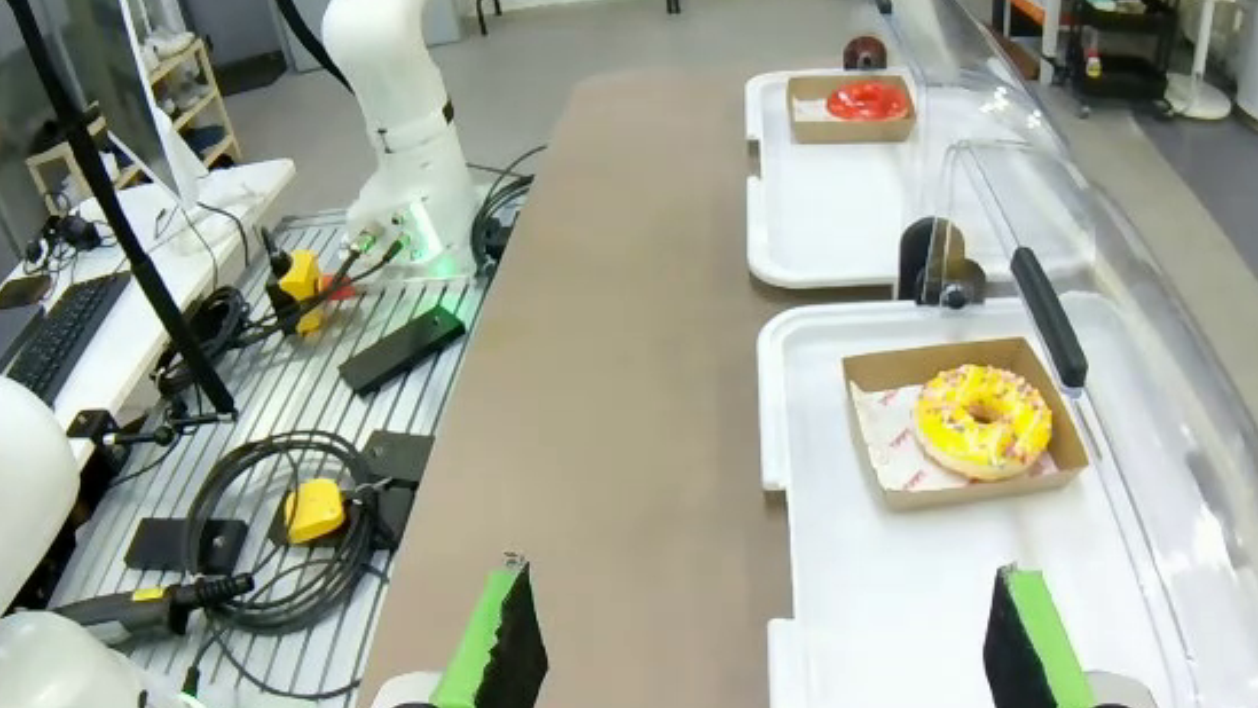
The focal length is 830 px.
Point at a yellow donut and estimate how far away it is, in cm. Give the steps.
Location: (984, 422)
Edge pixels: (922, 395), (1046, 448)
Apparent size = sqrt((1046 - 922)^2 + (448 - 395)^2) = 135 px
Real size ≈ 9.2 cm
Depth = focal length * real size / apparent size = 830 * 9.2 / 135 = 56.6 cm
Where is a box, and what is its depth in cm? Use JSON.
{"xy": [876, 372], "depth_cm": 59.7}
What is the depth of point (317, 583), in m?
0.678
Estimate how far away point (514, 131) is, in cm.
283.7
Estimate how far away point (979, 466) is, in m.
0.515
